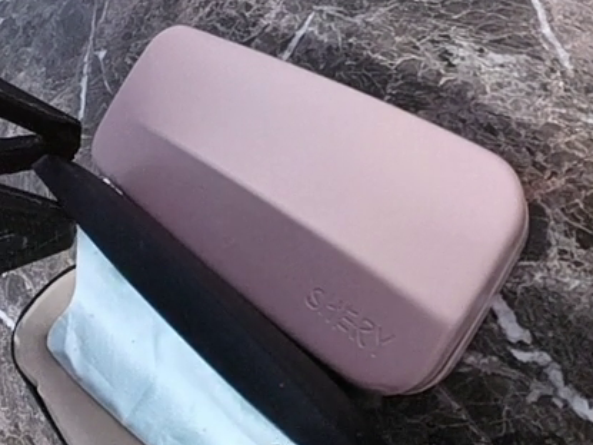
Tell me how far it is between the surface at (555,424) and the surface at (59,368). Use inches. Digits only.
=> 7
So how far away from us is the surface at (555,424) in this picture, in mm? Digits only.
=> 115
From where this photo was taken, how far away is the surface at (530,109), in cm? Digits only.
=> 14
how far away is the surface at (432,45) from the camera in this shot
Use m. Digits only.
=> 0.16
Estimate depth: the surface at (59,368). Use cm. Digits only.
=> 18
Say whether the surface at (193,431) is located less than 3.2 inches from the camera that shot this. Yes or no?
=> no
